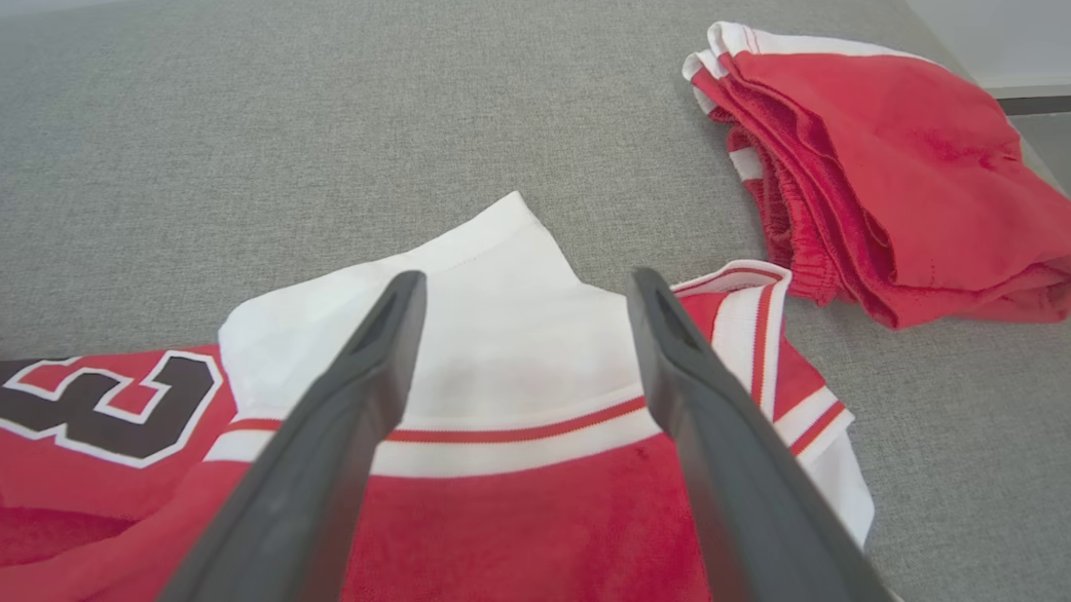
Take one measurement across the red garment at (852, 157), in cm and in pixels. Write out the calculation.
Actual span ~ 18.1 cm
Endpoints: (716, 24), (1020, 321)
Span in the image = sqrt((1020 - 716)**2 + (321 - 24)**2) = 425 px
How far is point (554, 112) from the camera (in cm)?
25.7
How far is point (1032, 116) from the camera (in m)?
0.721
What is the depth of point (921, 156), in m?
0.222
